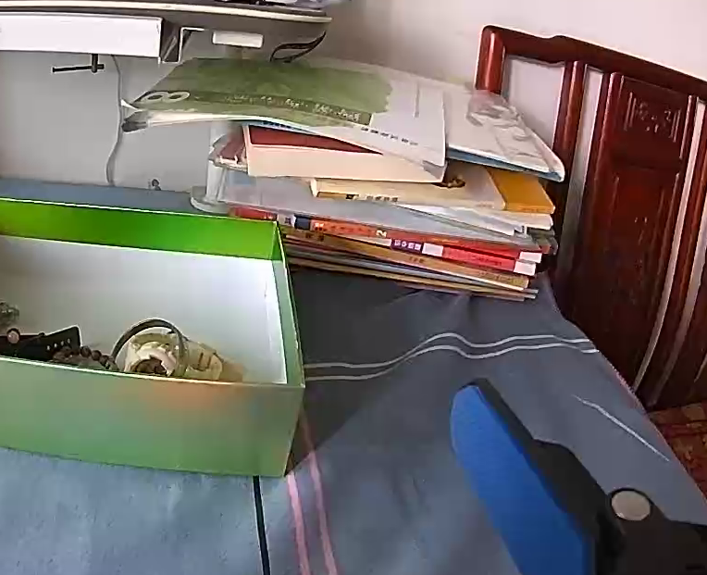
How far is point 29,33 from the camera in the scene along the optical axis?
1.038ft

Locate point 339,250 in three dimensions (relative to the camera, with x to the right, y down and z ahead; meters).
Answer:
(-0.013, -0.033, 0.512)

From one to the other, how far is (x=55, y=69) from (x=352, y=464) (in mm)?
514

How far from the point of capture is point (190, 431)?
28.5cm

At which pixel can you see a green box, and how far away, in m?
(79, 412), 0.267 m

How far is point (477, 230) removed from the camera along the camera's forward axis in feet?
1.644

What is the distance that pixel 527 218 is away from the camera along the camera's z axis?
501 millimetres

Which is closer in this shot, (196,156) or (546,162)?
(546,162)

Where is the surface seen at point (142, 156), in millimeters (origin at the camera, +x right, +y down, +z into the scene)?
(-260, -161, 658)

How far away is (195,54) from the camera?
587mm

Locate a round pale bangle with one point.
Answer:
[156,344]

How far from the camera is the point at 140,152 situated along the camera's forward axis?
2.146ft

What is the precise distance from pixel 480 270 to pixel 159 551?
375 mm

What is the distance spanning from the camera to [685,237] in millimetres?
876

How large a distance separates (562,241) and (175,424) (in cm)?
70.4

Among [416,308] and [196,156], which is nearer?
[416,308]

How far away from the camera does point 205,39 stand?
0.570 meters

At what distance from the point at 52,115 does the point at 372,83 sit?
396 millimetres

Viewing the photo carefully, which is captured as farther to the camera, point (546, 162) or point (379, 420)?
point (546, 162)
